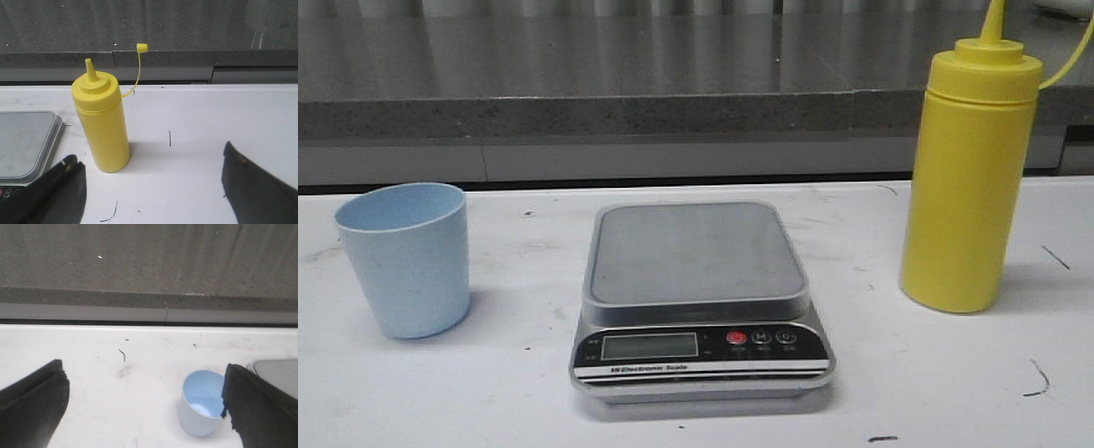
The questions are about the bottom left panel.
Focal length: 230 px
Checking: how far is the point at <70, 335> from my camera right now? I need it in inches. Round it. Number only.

19

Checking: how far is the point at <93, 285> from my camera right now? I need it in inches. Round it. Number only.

19

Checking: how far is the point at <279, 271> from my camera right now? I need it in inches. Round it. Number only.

23

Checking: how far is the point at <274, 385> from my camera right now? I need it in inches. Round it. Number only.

15

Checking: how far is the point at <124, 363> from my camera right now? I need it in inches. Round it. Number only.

17

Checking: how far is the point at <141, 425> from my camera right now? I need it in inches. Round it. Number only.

14

